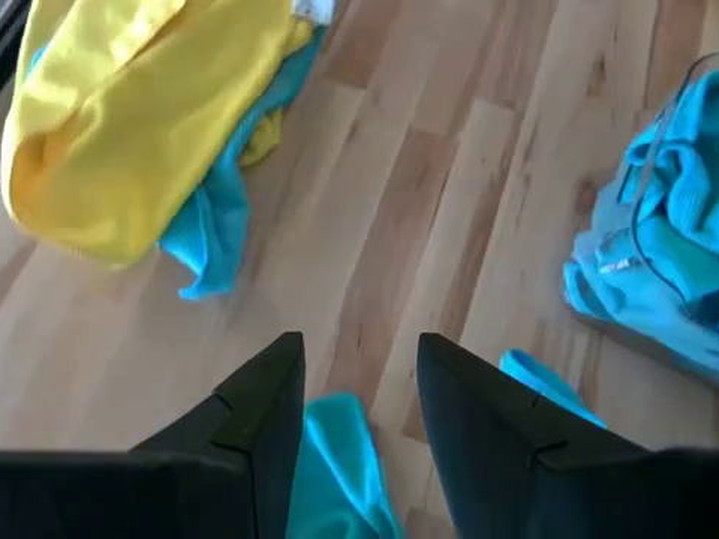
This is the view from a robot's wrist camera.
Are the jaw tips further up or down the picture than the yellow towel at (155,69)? down
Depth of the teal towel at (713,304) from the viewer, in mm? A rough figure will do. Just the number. 271
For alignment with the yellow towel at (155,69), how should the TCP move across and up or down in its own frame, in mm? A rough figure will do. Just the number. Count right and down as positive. (-127, -74)
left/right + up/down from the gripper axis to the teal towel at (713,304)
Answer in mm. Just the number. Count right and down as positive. (210, 53)
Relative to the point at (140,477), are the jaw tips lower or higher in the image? higher
